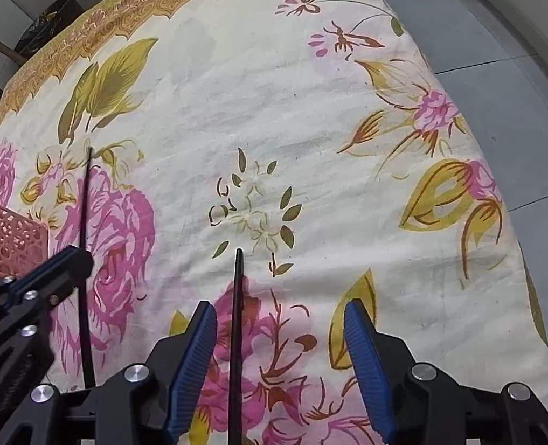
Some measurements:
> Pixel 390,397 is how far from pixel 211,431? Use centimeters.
13.6
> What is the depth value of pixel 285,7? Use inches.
10.1
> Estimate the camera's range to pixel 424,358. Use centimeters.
14.0
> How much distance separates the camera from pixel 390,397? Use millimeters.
70
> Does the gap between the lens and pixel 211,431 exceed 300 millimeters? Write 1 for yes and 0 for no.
0
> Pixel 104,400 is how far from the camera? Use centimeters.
6.2
